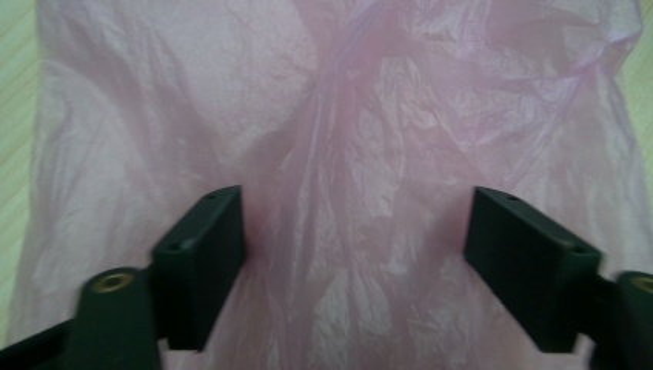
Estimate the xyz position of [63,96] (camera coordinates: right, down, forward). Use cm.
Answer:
(-9.7, -3.3, 12.2)

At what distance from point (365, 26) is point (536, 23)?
0.215 ft

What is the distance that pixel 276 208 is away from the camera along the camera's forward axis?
0.350ft

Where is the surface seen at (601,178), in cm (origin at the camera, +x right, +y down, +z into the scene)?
(9.9, -0.3, 12.0)

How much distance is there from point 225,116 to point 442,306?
9.8 centimetres

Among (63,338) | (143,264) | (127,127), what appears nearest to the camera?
(63,338)

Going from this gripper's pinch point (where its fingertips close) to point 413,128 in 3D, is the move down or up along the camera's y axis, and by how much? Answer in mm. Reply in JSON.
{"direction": "up", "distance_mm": 29}

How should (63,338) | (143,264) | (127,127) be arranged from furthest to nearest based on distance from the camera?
1. (127,127)
2. (143,264)
3. (63,338)

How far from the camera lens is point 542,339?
0.073 meters

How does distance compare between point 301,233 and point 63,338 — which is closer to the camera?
point 63,338

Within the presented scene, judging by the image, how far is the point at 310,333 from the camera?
0.096 m

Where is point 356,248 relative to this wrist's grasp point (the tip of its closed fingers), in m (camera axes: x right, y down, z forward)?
(-0.001, 0.012, -0.013)

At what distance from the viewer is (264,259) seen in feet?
0.339

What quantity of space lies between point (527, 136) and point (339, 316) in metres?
0.095

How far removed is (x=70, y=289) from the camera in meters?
0.093

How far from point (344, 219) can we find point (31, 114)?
4.61 inches

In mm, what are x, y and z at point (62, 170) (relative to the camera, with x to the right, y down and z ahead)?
(-94, -5, 118)

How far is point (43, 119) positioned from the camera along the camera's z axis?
0.392 feet

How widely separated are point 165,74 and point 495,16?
12.7 centimetres

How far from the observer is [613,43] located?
125mm

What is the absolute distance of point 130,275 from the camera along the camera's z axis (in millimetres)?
65

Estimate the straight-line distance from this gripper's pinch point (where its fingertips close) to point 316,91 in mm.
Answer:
48

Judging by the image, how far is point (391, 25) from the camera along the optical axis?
12.8 centimetres

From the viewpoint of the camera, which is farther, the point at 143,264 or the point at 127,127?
the point at 127,127

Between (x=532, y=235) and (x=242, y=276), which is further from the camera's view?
(x=242, y=276)

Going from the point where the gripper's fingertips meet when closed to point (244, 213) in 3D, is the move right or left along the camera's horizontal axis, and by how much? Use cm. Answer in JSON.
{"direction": "left", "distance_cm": 3.6}

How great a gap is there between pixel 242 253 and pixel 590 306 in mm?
86
